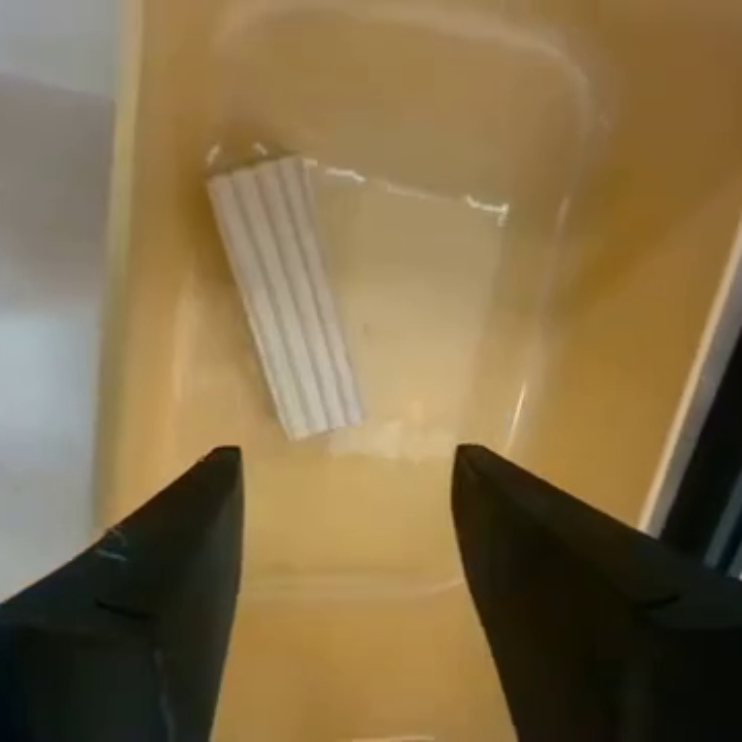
**How far past the fingertips, in the pointing direction, is the plain wooden bar?**
2.8in

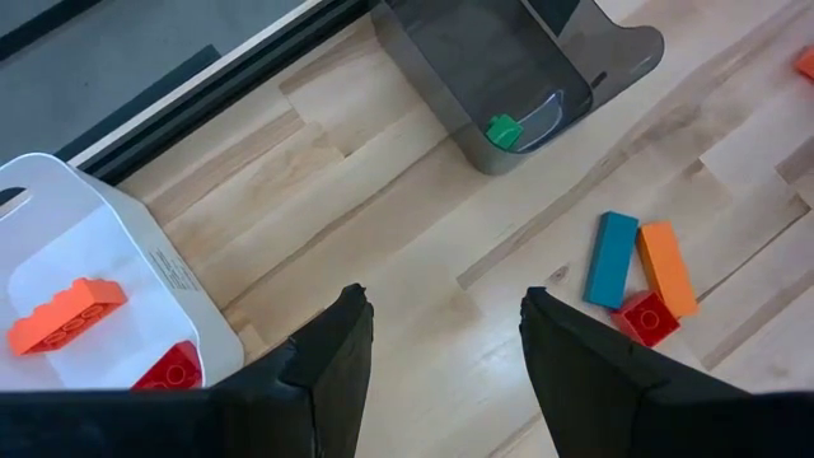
**How far past the fingertips, in the pointing direction, is the small green cube?**
8.5in

